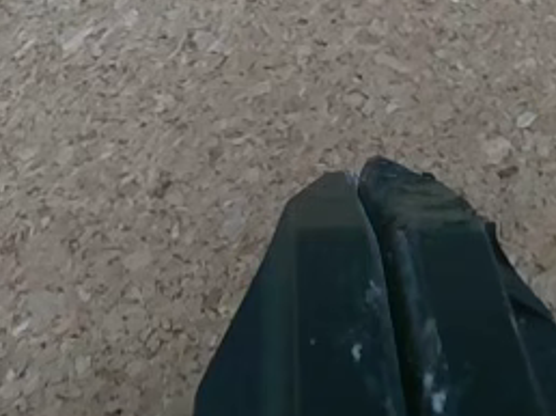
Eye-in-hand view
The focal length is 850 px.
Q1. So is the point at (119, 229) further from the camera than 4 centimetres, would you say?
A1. Yes

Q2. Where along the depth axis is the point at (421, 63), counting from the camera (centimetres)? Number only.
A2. 12.1

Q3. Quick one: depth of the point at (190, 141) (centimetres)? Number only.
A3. 11.4

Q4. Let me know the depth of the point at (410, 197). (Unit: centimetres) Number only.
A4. 9.1

